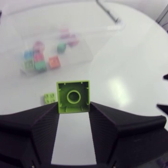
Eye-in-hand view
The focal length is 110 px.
<question>In terms of depth, which comes first from the camera: the lime-green brick at (73, 96) or the surface at (14, 77)?</question>
<answer>the lime-green brick at (73, 96)</answer>
<question>Could you estimate how far the surface at (2, 45) is from the camera? Round it.</question>
<answer>approx. 6 inches</answer>
<question>depth of the surface at (75, 15)
Round it.</question>
<answer>approx. 12 inches</answer>
<question>How far from the camera would you say the surface at (83, 105) is? Round it.</question>
<answer>approx. 4 inches</answer>
<question>Estimate the true distance between the surface at (151, 99) and the lime-green brick at (73, 96). Round it.</question>
<answer>approx. 15 inches</answer>
<question>So how far away from us is the surface at (12, 48) in this picture? Round it.</question>
<answer>approx. 5 inches</answer>
<question>How far back from the lens is the surface at (151, 99)? Round it.</question>
<answer>approx. 14 inches</answer>
<question>I want to know how far the surface at (105, 9) is from the camera. Round it.</question>
<answer>approx. 9 inches</answer>
